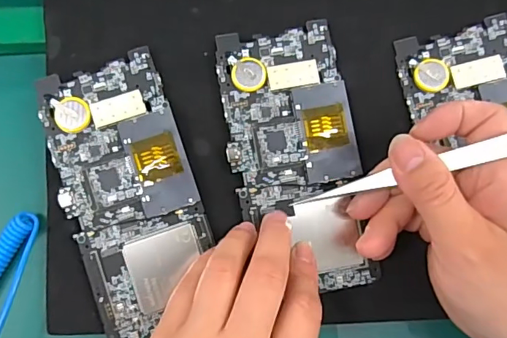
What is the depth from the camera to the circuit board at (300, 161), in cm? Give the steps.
Edges: (281, 33), (324, 293)
Actual size across the line of sight ≈ 15.4 cm
Size in pixels = sqrt((324 - 281)^2 + (293 - 33)^2) = 264 px
Focal length ≈ 470 px
Distance = focal length * actual size / size in pixels = 470 * 15.4 / 264 = 27.4 cm
